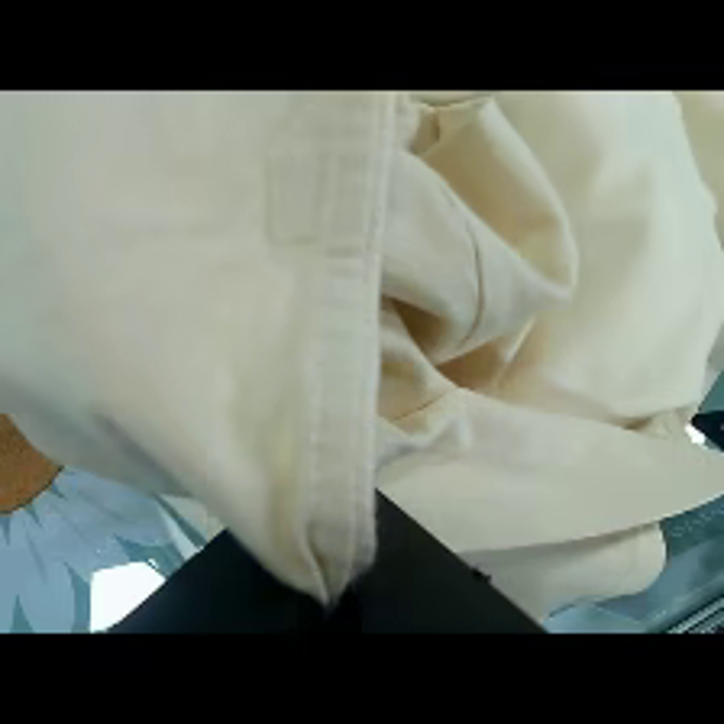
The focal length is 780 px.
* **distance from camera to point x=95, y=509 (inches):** 8.6
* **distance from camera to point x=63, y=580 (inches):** 8.5
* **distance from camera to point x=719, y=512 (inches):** 20.9
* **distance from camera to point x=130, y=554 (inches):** 9.0
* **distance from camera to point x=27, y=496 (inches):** 8.0
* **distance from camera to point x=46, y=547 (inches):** 8.3
